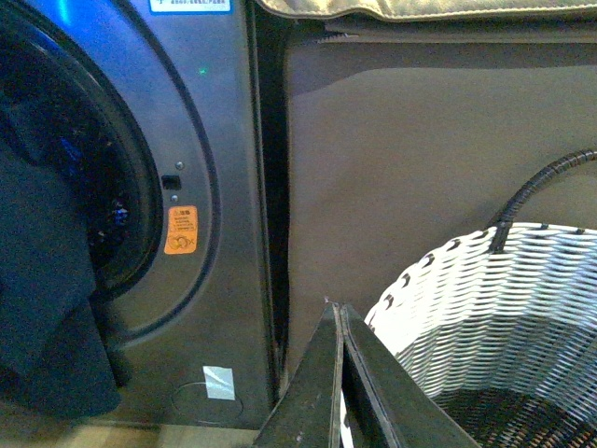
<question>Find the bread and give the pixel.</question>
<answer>Bread not found.</answer>
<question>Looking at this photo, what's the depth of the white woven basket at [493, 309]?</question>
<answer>42 centimeters.</answer>
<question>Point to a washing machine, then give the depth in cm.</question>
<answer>[224, 186], 36 centimeters</answer>
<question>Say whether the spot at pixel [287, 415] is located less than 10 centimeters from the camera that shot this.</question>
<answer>Yes.</answer>
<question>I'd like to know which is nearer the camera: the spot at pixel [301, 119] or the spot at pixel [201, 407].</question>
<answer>The spot at pixel [301, 119].</answer>
